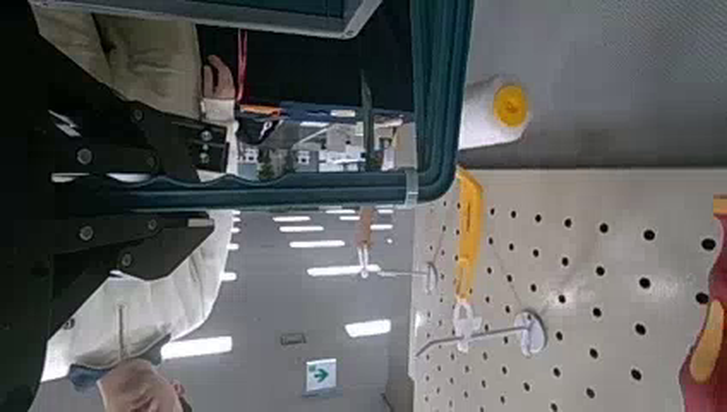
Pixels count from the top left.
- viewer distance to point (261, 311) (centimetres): 371.8
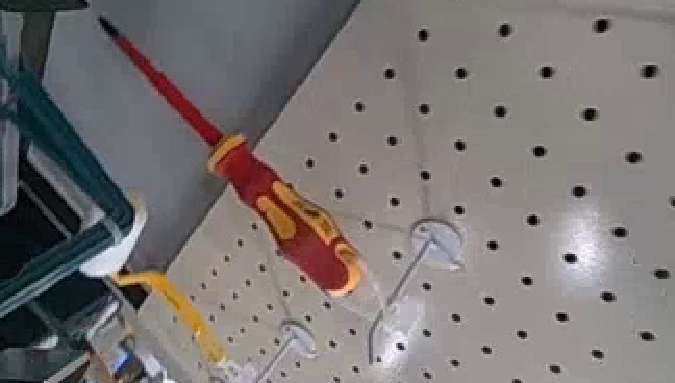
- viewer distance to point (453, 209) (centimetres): 27.6
